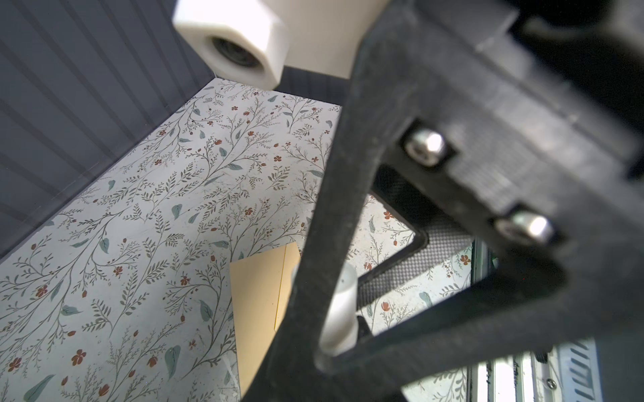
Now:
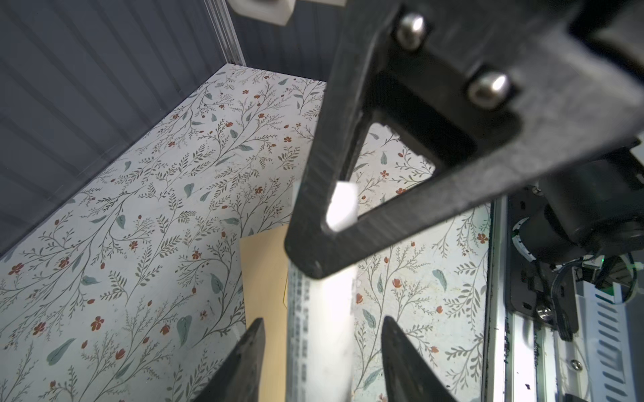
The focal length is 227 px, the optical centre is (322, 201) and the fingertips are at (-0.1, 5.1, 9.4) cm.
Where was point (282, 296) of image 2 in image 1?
[273, 323]
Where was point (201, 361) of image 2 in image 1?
[190, 394]
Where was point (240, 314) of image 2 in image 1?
[231, 343]
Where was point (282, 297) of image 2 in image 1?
[273, 324]
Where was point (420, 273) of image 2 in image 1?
[407, 296]
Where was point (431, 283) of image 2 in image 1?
[418, 306]
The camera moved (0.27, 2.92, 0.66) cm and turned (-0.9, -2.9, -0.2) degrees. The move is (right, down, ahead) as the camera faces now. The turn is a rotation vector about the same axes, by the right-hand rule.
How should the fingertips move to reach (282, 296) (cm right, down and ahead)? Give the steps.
In image 1: (273, 323)
Lens distortion: small, but non-square pixels can throw off triangulation
Estimated depth ~ 30.4 cm
Right of the camera ~ -5.4 cm
Down from the camera ~ 12.0 cm
From the fingertips = (right, down, depth) - fingertips = (-5.4, 12.0, 30.4) - (-0.1, 5.1, 9.4) = (-5.3, 6.9, 21.0) cm
If I closed now, would that point be between the fingertips? no
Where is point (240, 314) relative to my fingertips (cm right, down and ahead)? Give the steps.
In image 1: (231, 343)
Lens distortion: small, but non-square pixels can throw off triangulation
Estimated depth ~ 30.1 cm
Right of the camera ~ -10.8 cm
Down from the camera ~ 14.2 cm
From the fingertips = (right, down, depth) - fingertips = (-10.8, 14.2, 30.1) - (-0.1, 5.1, 9.4) = (-10.7, 9.1, 20.7) cm
If I closed now, would that point be between the fingertips? no
